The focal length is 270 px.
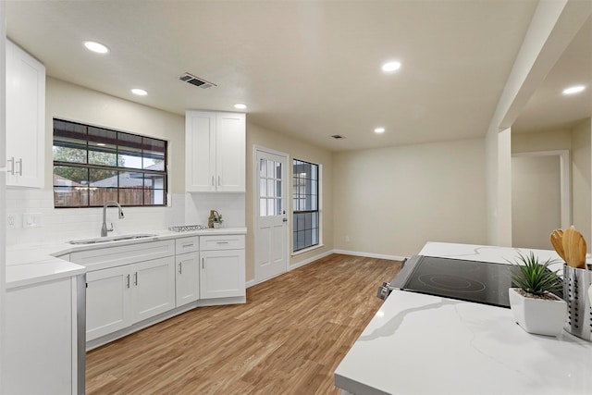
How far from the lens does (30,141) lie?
2.08 meters

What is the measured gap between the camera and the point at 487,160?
4.36 m

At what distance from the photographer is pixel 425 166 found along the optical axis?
17.6 ft

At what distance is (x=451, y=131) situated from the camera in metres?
4.49

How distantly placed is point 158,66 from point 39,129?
1.06 metres

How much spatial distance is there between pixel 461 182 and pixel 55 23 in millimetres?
5763

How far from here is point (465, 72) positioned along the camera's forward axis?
95.3 inches

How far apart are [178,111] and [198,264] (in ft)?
6.34

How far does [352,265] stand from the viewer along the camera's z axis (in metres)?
5.23

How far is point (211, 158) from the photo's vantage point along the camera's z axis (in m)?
3.45

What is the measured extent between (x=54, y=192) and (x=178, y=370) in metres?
2.01

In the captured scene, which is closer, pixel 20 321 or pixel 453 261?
pixel 20 321

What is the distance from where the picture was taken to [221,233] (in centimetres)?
327

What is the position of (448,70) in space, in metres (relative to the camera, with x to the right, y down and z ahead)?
(1.34, -1.12, 2.39)

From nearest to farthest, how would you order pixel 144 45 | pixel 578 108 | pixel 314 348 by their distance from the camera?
1. pixel 144 45
2. pixel 314 348
3. pixel 578 108

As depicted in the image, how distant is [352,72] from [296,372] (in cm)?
251

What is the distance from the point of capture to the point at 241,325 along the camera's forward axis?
9.09ft

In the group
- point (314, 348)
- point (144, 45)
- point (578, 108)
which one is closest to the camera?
point (144, 45)

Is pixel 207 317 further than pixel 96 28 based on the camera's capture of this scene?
Yes

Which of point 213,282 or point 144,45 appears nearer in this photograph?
point 144,45

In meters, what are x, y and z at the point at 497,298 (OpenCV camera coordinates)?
(0.77, 0.39, 1.04)

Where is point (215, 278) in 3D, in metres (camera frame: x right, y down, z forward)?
(-0.97, 0.98, 3.25)

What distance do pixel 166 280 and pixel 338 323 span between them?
1.86 metres
